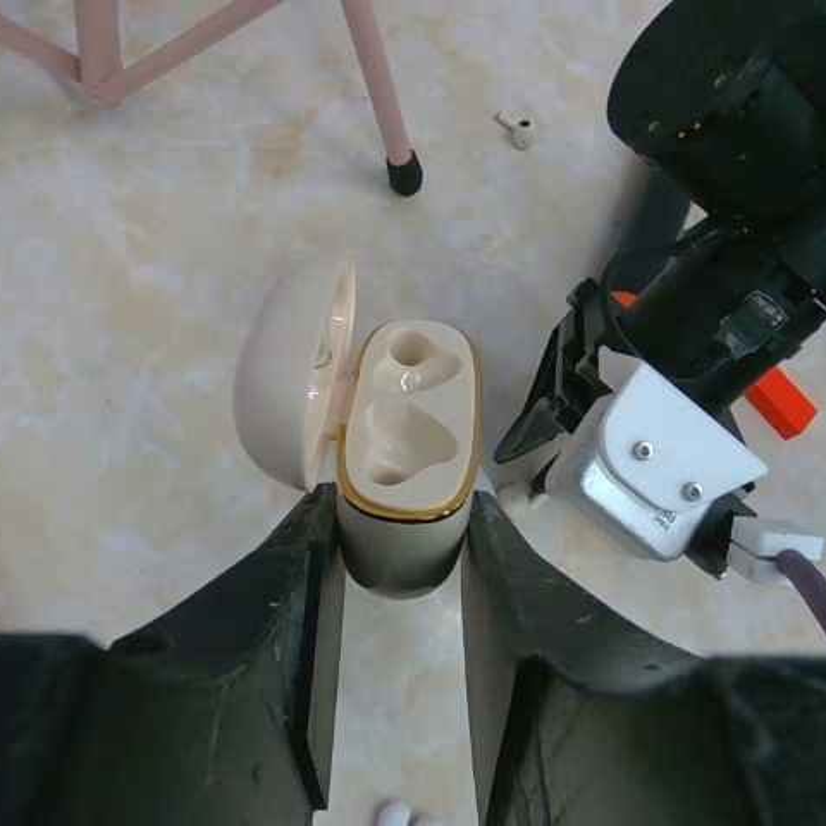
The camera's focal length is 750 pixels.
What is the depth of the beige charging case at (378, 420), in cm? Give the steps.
Real size ≈ 4.8 cm
Opposite edges: (269, 294), (466, 522)
Size in the image = √((466 − 269)² + (522 − 294)²) = 301 px
Depth = focal length × real size ÷ size in the image = 750 × 4.8 ÷ 301 = 12.0 cm
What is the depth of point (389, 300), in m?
0.411
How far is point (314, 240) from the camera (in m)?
0.412
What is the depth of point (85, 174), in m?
0.384
